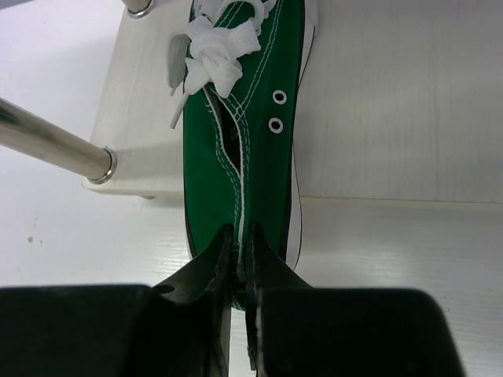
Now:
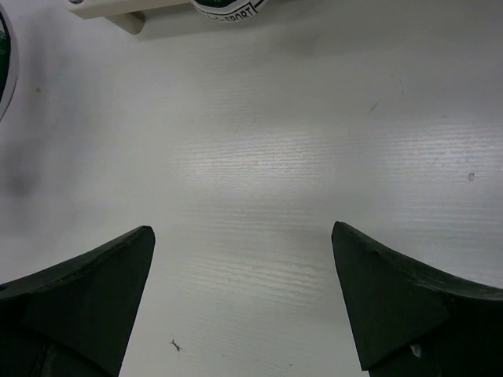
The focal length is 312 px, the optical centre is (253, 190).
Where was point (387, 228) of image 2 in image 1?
out of view
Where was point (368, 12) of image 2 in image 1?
[404, 216]
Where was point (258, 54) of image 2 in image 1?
hidden
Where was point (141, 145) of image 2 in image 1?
hidden
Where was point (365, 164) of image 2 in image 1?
out of view
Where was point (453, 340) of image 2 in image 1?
on the gripper
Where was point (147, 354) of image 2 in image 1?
out of view
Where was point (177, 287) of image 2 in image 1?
out of view
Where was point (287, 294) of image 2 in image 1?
out of view
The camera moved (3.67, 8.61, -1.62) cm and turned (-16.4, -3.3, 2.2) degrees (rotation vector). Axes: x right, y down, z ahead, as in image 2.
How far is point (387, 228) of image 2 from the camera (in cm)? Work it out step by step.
Same point in image 1: out of view, so can't triangulate
Depth ~ 23.1 cm
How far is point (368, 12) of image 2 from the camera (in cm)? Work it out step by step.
Same point in image 1: (404, 216)
Lens distortion: small
Corrected for the turn = (404, 216) rotated by (16.4, 3.3, -2.2) degrees = (429, 119)
Parallax in y = 119 - 12 = 107 px
Pixels from centre = 119 - 190 = -71 px
Depth = (focal length * move down - pixels from centre * move ahead) / parallax = (312 * 8.61 - (-71) * (-1.62)) / 107 = (2686.32 - 115.02) / 107 = 2571.3 / 107 = 24.0 cm
